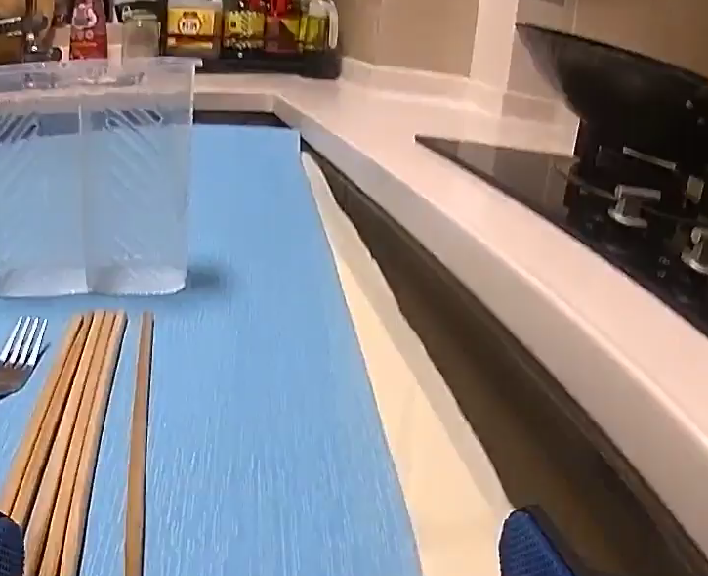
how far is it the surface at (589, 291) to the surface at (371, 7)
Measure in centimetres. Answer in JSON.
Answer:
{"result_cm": 100.7}
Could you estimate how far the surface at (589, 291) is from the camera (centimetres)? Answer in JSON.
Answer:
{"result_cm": 34.4}
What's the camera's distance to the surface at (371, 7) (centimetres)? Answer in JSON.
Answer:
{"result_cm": 115.9}
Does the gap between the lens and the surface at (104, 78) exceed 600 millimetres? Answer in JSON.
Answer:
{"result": false}
